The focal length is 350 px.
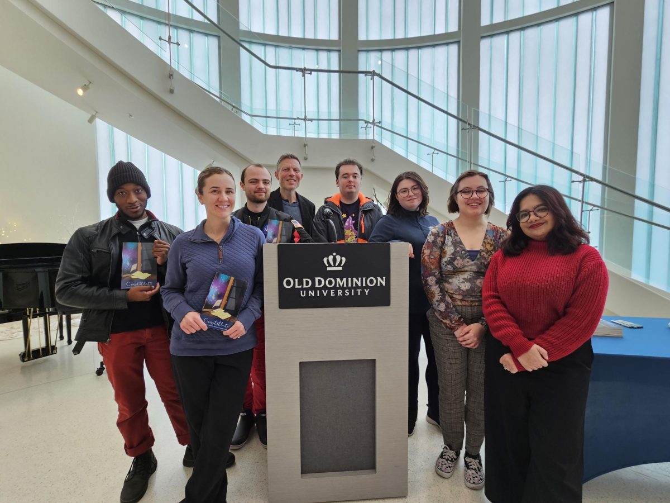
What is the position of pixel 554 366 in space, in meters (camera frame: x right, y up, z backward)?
(0.84, -0.44, -1.32)

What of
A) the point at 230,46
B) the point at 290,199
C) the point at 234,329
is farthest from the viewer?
the point at 230,46

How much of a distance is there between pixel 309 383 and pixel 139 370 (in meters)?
0.93

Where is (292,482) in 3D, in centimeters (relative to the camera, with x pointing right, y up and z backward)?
(-19, -105, -157)

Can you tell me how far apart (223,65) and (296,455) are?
4838mm

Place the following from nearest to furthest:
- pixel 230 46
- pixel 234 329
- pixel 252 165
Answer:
pixel 234 329
pixel 252 165
pixel 230 46

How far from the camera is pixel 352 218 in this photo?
2.40 m

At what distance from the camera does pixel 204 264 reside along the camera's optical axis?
1.46 metres

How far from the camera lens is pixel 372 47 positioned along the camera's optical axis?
7305 millimetres

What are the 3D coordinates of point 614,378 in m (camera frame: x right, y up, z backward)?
(1.24, -0.56, -1.53)

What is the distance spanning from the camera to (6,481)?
6.06 feet

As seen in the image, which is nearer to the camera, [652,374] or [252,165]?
[652,374]

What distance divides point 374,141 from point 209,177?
12.7ft

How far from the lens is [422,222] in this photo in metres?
2.07

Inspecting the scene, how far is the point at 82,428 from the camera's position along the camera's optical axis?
2344mm

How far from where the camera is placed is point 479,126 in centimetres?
508

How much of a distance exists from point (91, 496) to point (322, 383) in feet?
4.28

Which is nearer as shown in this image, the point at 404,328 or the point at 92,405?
the point at 404,328

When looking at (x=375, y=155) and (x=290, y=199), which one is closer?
(x=290, y=199)

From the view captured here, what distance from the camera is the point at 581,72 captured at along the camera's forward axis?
19.2 feet

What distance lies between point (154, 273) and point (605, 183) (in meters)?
4.92

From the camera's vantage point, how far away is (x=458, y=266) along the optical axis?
1703 millimetres

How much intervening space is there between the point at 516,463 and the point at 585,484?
0.72 m
